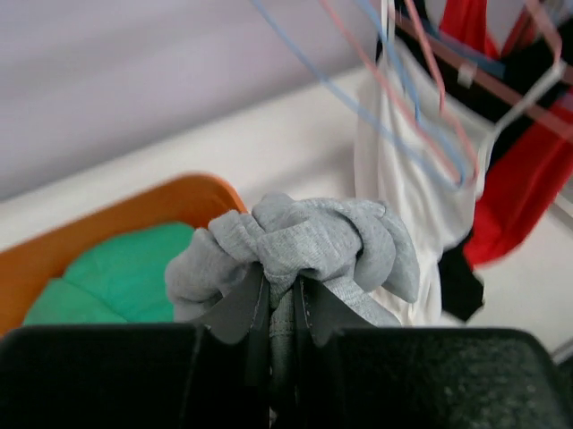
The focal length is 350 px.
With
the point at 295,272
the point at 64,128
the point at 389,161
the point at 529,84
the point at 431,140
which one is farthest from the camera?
the point at 64,128

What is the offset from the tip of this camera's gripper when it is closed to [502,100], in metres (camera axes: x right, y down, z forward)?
(0.239, -0.150, 0.236)

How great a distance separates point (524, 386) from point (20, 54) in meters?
0.724

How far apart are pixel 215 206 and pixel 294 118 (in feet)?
1.121

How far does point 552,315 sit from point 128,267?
659 millimetres

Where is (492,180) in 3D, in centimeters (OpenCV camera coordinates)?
(35.1, -6.8, 59.9)

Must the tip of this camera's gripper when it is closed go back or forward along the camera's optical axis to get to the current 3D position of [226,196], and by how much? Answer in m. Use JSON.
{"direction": "forward", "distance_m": 0.350}

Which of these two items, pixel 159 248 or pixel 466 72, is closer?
pixel 466 72

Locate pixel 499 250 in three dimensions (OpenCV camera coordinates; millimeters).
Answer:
(354, 51, 586)

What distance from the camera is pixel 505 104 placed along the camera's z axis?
383 mm

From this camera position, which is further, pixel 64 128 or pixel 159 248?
pixel 64 128

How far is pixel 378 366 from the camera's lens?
0.031m

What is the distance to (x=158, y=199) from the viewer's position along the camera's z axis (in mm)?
516

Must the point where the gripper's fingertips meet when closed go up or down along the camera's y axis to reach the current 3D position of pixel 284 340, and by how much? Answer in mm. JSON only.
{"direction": "down", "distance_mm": 20}

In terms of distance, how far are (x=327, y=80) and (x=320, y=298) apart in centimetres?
83.2

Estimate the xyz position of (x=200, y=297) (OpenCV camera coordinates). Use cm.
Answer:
(-3.7, 3.2, 14.7)

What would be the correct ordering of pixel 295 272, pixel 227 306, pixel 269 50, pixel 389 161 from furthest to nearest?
pixel 269 50 > pixel 389 161 > pixel 295 272 > pixel 227 306

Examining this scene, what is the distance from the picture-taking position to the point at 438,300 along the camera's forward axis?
1.712 ft

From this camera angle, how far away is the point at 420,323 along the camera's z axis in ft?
1.730

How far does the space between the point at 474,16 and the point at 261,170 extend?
1.448ft

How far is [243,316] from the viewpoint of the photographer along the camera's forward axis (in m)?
0.081

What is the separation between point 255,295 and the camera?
9.6 cm

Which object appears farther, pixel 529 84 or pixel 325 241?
pixel 529 84

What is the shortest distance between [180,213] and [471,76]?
0.446 meters

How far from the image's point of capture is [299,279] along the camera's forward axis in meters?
0.111

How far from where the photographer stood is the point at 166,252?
1.729 feet

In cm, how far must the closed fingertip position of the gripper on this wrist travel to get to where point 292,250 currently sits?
2.6
